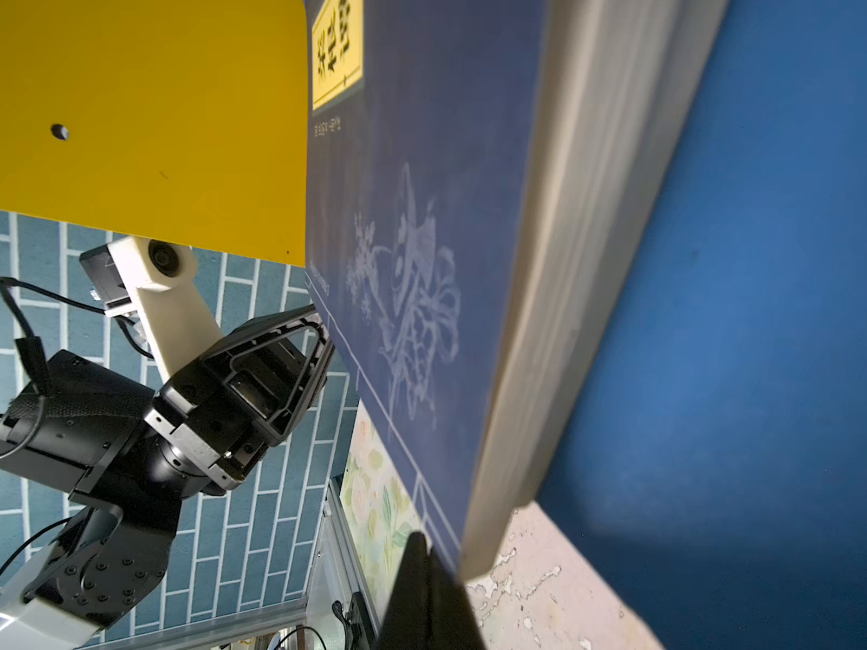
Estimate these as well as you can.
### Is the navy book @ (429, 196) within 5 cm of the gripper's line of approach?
No

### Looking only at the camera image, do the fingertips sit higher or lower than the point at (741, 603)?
Higher

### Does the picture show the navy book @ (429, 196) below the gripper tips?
No

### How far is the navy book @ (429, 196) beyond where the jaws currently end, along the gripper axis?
1.1 cm

